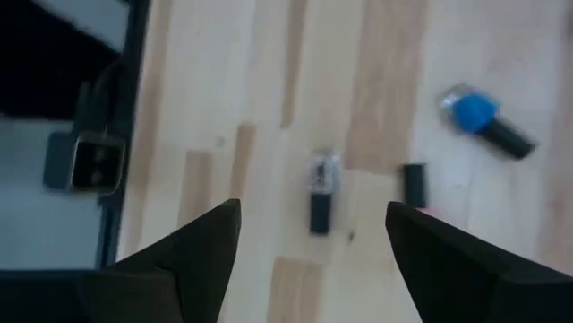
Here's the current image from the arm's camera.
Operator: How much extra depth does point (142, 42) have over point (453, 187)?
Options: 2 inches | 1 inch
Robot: 2 inches
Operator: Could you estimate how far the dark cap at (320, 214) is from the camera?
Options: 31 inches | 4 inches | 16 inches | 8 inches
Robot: 8 inches
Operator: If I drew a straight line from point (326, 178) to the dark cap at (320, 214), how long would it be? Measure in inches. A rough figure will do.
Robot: 1 inch
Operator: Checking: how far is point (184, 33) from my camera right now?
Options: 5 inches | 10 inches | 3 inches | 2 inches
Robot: 10 inches
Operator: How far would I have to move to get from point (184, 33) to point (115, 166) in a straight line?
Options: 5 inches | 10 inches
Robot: 5 inches
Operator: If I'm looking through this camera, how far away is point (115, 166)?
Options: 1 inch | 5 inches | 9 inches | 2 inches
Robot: 9 inches
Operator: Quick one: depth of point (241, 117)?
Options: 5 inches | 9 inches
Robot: 9 inches
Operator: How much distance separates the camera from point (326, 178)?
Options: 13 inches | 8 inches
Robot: 8 inches
